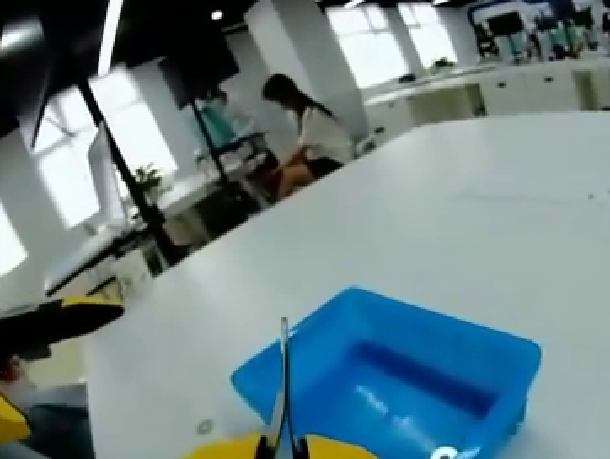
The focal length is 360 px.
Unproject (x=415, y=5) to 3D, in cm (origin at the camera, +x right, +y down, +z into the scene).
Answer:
(218.3, -435.4, 567.3)

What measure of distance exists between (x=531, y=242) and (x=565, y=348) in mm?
159

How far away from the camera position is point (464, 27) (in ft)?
18.67

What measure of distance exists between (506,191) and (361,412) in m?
0.39

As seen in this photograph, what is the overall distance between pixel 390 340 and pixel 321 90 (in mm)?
4091

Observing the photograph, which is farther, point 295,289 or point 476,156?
point 476,156

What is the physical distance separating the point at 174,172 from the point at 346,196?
13.197ft

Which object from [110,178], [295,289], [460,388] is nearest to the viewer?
[460,388]

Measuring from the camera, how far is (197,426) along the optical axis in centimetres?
26.3

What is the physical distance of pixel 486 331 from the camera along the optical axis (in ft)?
0.59

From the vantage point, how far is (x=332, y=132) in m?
2.19

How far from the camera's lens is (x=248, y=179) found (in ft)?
7.55

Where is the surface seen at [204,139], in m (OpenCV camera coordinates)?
(-0.550, -0.512, 1.889)

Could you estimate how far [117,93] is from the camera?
3826mm

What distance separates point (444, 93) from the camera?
10.209 ft

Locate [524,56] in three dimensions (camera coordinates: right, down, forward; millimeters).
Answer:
(3363, -2698, 4197)

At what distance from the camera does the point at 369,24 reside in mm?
5326

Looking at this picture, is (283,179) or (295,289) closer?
(295,289)

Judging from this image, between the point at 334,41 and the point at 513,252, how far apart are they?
174.11 inches

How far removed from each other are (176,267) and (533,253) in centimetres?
66.5

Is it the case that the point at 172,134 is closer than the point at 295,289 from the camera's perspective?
No

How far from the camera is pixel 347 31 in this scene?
509.4cm

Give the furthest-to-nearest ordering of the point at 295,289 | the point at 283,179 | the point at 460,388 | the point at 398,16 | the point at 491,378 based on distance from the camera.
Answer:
the point at 398,16, the point at 283,179, the point at 295,289, the point at 460,388, the point at 491,378
